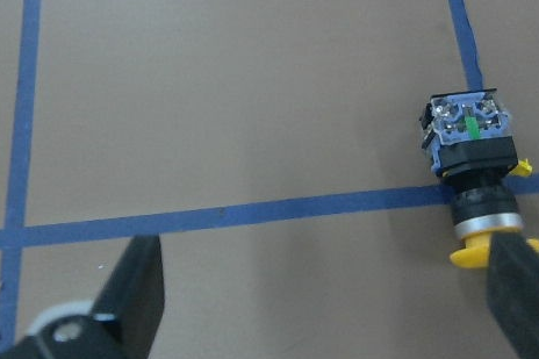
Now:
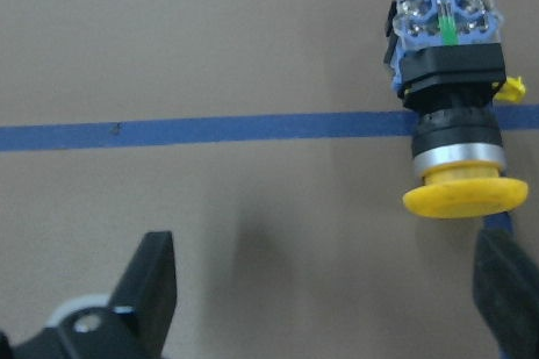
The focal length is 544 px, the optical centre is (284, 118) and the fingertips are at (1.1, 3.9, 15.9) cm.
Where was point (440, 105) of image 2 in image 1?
[473, 184]
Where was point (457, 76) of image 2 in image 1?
[482, 162]
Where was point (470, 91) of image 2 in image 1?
[492, 172]
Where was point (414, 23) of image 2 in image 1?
[447, 123]
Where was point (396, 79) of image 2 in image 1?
[436, 165]
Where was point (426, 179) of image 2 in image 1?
[466, 241]
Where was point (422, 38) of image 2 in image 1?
[454, 135]
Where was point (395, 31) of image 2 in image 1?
[433, 130]
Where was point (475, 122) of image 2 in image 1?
[500, 197]
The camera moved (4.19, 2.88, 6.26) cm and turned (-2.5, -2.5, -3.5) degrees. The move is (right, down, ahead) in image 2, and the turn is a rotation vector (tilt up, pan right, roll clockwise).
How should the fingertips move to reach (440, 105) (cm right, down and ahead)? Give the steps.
Match in image 1: (473, 184)
Lens distortion: small
Corrected for the turn = (473, 184) rotated by (2.5, 2.5, 3.5) degrees = (495, 173)
Parallax in y = 173 − 105 = 68 px
Pixels from centre = 173 − 118 = 55 px
Depth = (focal length × move down − pixels from centre × move ahead) ÷ parallax = (544 × 2.88 − 55 × 6.26) ÷ 68 = (1566.72 − 344.3) ÷ 68 = 1222.42 ÷ 68 = 18.0 cm
Right of the camera = (x − centre x) × depth ÷ focal length = (440 − 284) × 18.0 ÷ 544 = 5.2 cm
Down from the camera = (y − centre y) × depth ÷ focal length = (105 − 118) × 18.0 ÷ 544 = -0.4 cm
Offset = (right, down, depth) − fingertips = (5.2, -0.4, 18.0) − (1.1, 3.9, 15.9) = (4.1, -4.3, 2.1) cm
Between the fingers? no
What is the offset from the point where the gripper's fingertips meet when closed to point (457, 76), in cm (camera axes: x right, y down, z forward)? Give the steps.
Match in image 1: (482, 162)
Lens distortion: small
Corrected for the turn = (482, 162) rotated by (2.5, 2.5, 3.5) degrees = (506, 152)
Parallax in y = 152 − 76 = 76 px
Pixels from centre = 152 − 118 = 34 px
Depth = (focal length × move down − pixels from centre × move ahead) ÷ parallax = (544 × 2.88 − 34 × 6.26) ÷ 76 = (1566.72 − 212.84) ÷ 76 = 1353.88 ÷ 76 = 17.8 cm
Right of the camera = (x − centre x) × depth ÷ focal length = (457 − 284) × 17.8 ÷ 544 = 5.7 cm
Down from the camera = (y − centre y) × depth ÷ focal length = (76 − 118) × 17.8 ÷ 544 = -1.4 cm
Offset = (right, down, depth) − fingertips = (5.7, -1.4, 17.8) − (1.1, 3.9, 15.9) = (4.6, -5.3, 1.9) cm
Between the fingers? no
